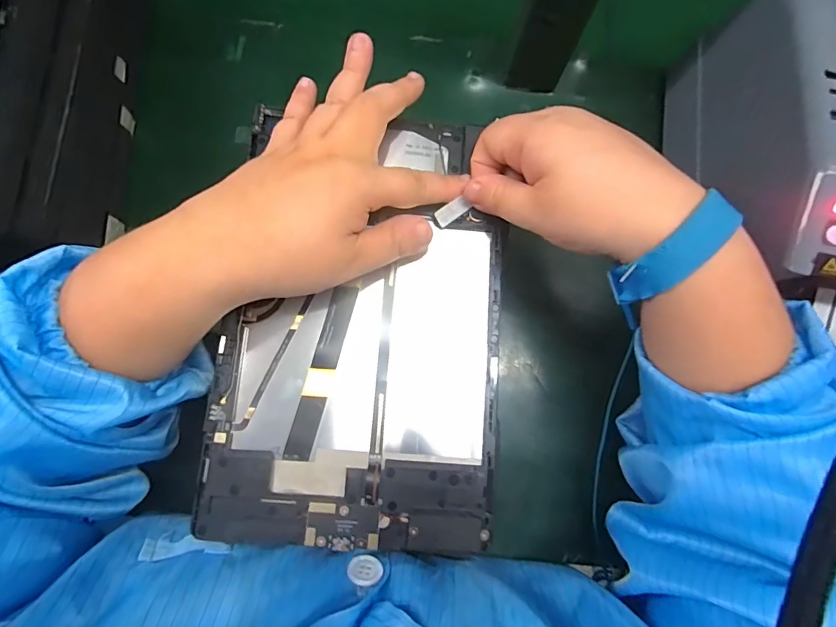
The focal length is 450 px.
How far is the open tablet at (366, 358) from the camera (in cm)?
24.4
